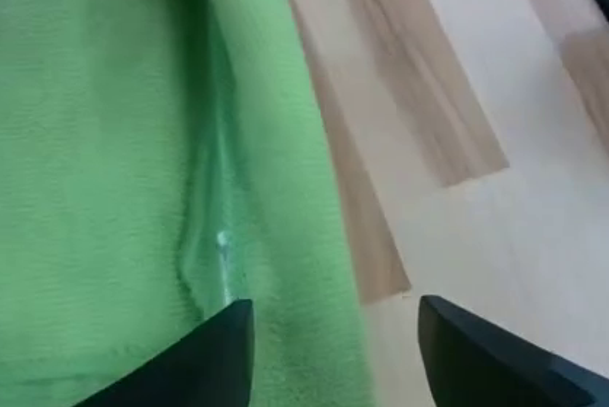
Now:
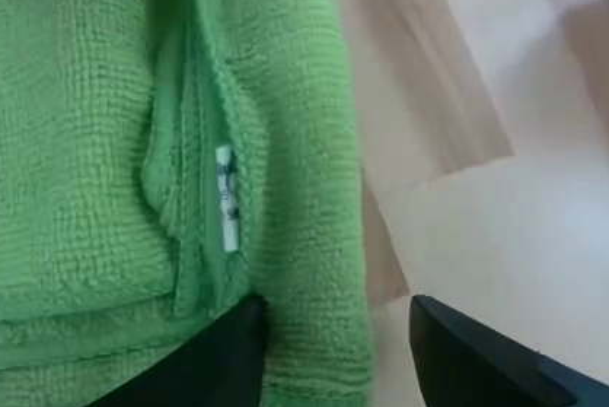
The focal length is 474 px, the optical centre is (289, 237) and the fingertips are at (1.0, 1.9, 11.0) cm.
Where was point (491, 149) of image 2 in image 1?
[489, 163]
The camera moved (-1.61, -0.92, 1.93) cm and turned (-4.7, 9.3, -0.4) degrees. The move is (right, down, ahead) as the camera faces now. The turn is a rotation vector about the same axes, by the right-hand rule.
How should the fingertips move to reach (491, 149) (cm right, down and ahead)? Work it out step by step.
In image 1: (489, 163)
Lens distortion: small
With the camera's turn undone = (489, 163) rotated by (4.7, -9.3, 0.4) degrees = (406, 129)
Parallax in x = 406 - 491 = -85 px
Pixels from centre = 406 - 289 = 117 px
Depth = (focal length × move right - pixels from centre × move ahead) / parallax = (474 × (-1.61) - 117 × 1.93) / (-85) = (-763.14 - 225.81) / (-85) = -988.95 / (-85) = 11.6 cm
Right of the camera = (x - centre x) × depth / focal length = (491 - 289) × 11.6 / 474 = 4.9 cm
Down from the camera = (y - centre y) × depth / focal length = (149 - 237) × 11.6 / 474 = -2.2 cm
From the fingertips = (right, down, depth) - fingertips = (4.9, -2.2, 11.6) - (1.0, 1.9, 11.0) = (3.9, -4.1, 0.6) cm
Between the fingers? no
